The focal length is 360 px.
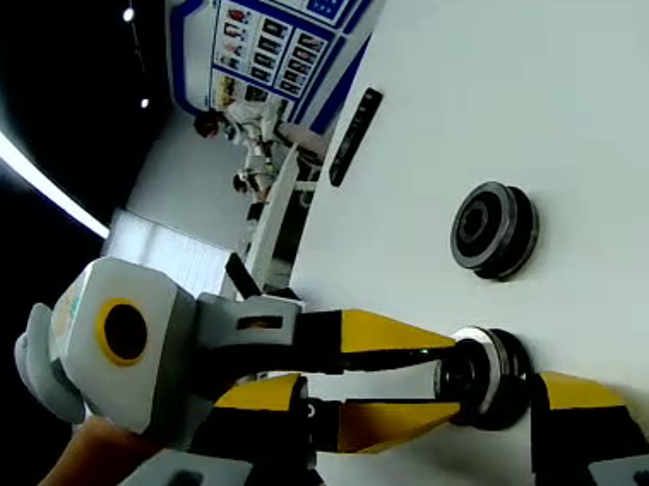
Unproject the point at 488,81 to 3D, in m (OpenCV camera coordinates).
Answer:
(0.109, -0.112, 0.212)

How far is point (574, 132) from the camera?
126mm

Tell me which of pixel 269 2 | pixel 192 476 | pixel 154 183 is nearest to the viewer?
pixel 192 476

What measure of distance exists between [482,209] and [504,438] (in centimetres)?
10.0

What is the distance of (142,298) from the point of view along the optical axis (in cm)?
14.4

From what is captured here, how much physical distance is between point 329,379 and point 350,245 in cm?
14.3

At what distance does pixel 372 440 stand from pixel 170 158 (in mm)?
4671

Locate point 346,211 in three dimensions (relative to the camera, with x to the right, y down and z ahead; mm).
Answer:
(27, -39, 450)

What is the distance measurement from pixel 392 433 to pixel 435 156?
0.669 feet

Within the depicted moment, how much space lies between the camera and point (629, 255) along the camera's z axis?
0.288ft

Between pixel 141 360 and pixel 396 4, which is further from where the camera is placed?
pixel 396 4

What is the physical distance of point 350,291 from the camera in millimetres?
346

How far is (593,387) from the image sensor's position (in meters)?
0.077

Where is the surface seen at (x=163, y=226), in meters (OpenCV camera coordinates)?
(-1.948, -0.148, 4.046)

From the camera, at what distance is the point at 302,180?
7.223ft

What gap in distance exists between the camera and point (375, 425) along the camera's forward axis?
0.123 meters

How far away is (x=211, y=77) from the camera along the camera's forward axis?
350.3 cm

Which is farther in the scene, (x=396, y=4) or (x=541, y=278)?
(x=396, y=4)

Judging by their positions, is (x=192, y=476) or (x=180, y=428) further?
(x=180, y=428)

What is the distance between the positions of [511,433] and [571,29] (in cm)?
20.6

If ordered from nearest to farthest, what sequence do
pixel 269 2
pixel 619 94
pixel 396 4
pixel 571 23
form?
1. pixel 619 94
2. pixel 571 23
3. pixel 396 4
4. pixel 269 2

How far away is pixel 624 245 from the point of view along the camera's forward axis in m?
0.091

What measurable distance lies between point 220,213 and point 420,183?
4.147 meters
